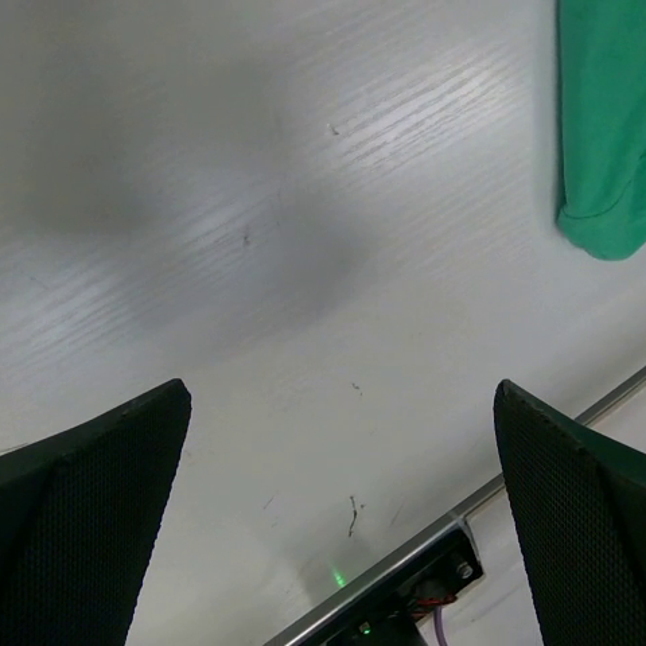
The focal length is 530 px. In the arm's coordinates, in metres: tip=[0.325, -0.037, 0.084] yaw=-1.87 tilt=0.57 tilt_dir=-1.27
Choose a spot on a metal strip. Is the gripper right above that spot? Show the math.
Metal strip: at (327, 613)
Spot straight below the gripper: (254, 278)
Gap right in the picture ≈ 0.029 m
Gap up in the picture ≈ -0.279 m
Picture right, in the arm's axes = (cos(yaw), sin(yaw)) = (cos(-1.87), sin(-1.87)) = (-0.295, -0.956)
Picture up, in the arm's axes = (-sin(yaw), cos(yaw)) = (0.956, -0.295)
Move = gap right · picture right + gap up · picture up = 0.029 · (-0.295, -0.956) + (-0.279) · (0.956, -0.295) = (-0.275, 0.055) m
Goal = tip + move = (0.325, -0.037) + (-0.275, 0.055) = (0.050, 0.018) m
Distance to move = √((-0.275)² + 0.055²) = 0.280 m
Lined up (within 0.02 m)? 0.280 ≥ 0.02, so no
